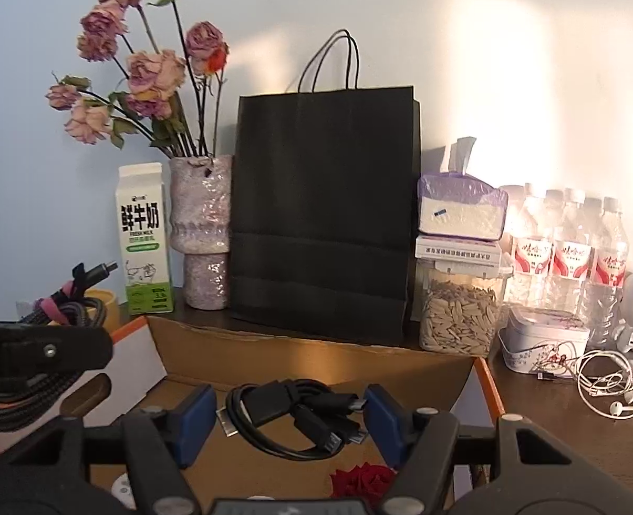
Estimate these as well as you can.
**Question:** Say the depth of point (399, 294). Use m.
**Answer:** Estimated at 0.481 meters.

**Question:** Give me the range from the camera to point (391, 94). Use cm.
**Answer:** I'd say 44.0 centimeters.

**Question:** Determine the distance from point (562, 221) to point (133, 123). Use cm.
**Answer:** About 65.2 centimeters apart.

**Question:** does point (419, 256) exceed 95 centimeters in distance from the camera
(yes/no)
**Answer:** No

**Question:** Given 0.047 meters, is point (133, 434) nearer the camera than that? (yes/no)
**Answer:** No

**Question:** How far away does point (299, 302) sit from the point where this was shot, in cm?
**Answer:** Point (299, 302) sits about 53.8 centimeters away.

